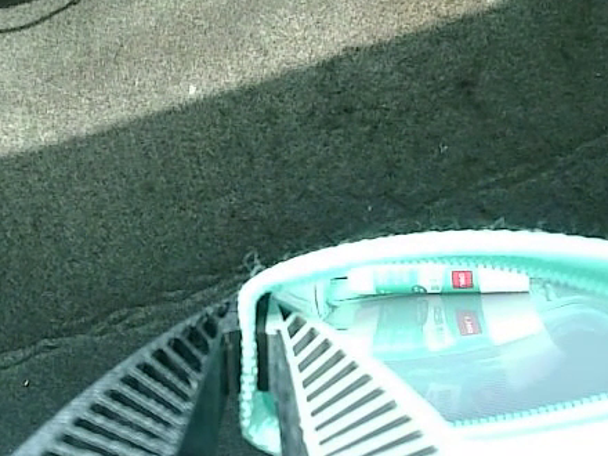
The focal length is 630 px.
> Need depth of the spot at pixel (227, 40) from the camera. Measure in centimeters.
Somewhere near 26.9 centimeters.
> What is the direct line distance between the spot at pixel (42, 73) and the spot at pixel (365, 154)? Measure in centimeters.
It's about 14.5 centimeters.
> What is the distance between the camera and the spot at pixel (100, 283)? Measure in centimeters.
27.9 centimeters or so.
> Can you tell if the spot at pixel (365, 154) is more than 50 centimeters away from the camera? Return a boolean.
False
> what is distance of the spot at pixel (225, 348) to the camera
Measure in centimeters.
It's about 13.0 centimeters away.
> In this picture, how far from the camera is the spot at pixel (18, 413)? Measure in centimeters.
About 28.8 centimeters.
> So how far away from us is the spot at pixel (191, 195) in this picture? Measure in centimeters.
Estimated at 27.5 centimeters.
> Please determine how far apart the spot at pixel (191, 195) and the spot at pixel (18, 413) are. Measure in centimeters.
About 12.8 centimeters apart.
